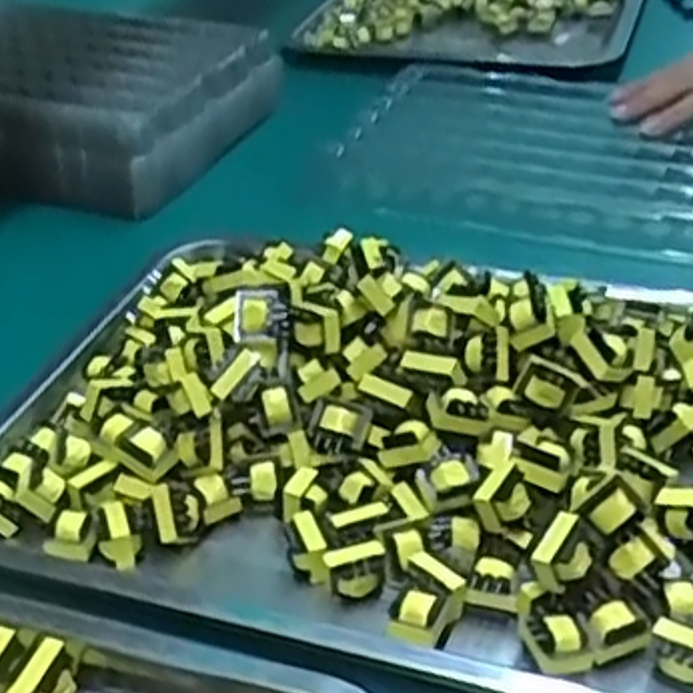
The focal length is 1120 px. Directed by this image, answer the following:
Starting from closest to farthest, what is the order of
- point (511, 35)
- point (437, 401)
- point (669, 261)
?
point (437, 401) → point (669, 261) → point (511, 35)

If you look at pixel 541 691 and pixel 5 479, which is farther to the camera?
pixel 5 479

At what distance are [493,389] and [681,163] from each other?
0.305 meters

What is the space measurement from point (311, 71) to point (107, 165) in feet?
0.837

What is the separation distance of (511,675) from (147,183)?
460 millimetres

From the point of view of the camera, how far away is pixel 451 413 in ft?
1.577

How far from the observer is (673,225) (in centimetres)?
69.4

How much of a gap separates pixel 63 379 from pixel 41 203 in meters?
0.236

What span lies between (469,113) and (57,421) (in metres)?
0.436

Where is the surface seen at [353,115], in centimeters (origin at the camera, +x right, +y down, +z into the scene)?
(0.5, -16.7, 83.0)

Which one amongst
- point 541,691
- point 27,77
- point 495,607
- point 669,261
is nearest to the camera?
point 541,691

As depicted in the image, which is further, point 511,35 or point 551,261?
point 511,35

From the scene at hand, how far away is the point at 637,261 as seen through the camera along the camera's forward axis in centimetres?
69.3

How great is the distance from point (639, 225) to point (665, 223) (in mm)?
15

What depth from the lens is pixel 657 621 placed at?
41.8 cm

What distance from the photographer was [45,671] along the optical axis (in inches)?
15.79

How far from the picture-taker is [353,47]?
994 mm

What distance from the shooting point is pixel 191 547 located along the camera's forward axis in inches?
19.24

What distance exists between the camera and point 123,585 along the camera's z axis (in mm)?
441

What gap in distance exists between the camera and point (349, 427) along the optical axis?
1.631 ft

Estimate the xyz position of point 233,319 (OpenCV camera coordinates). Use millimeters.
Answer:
(-53, -12, 521)

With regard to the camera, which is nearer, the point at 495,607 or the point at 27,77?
the point at 495,607

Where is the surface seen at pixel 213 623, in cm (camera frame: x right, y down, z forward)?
(-5.2, 10.7, 42.7)
